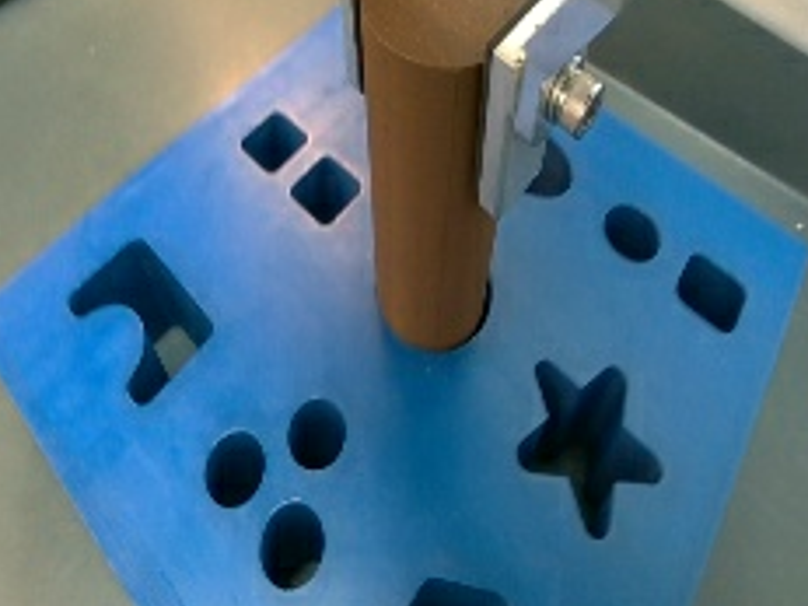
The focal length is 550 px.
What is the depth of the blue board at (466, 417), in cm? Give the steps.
Actual span ≈ 25.1 cm
Edges: (26, 267), (721, 505)
Apparent span = sqrt((721 - 26)^2 + (505 - 267)^2) = 735 px
Depth = focal length * actual span / apparent span = 550 * 25.1 / 735 = 18.8 cm
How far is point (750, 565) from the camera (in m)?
0.208
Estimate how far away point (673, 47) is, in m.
0.315
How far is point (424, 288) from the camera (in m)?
0.162
